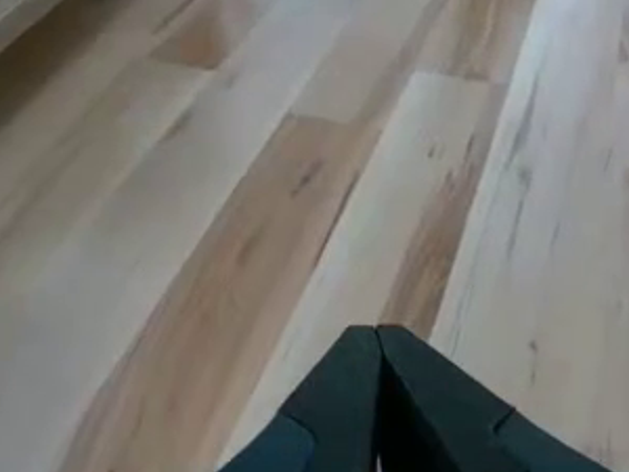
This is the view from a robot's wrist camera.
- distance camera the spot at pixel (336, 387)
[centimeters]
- I'd say 8.1 centimeters.
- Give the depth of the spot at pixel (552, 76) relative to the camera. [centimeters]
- The camera is 30.8 centimeters from the spot at pixel (552, 76).
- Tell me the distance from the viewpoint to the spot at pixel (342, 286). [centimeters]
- It's roughly 22.7 centimeters from the lens.
